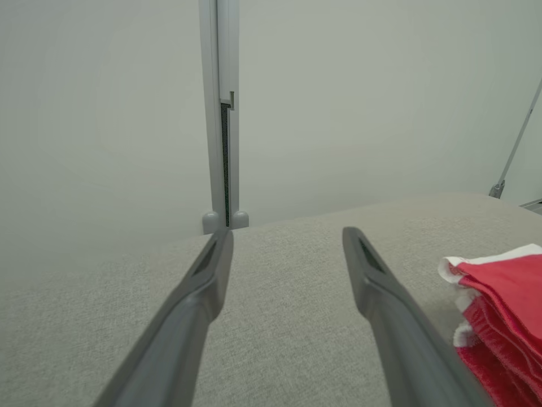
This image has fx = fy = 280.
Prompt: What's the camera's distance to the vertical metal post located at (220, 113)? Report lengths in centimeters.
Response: 58.0 centimeters.

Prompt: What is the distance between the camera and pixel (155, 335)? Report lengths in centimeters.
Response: 6.3 centimeters.

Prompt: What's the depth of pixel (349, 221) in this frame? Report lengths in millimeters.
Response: 388 millimeters.

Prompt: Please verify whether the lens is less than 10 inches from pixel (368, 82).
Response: No.

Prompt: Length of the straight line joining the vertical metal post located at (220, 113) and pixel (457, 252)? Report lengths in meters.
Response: 0.485 meters.

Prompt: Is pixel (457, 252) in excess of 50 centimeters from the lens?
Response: No.

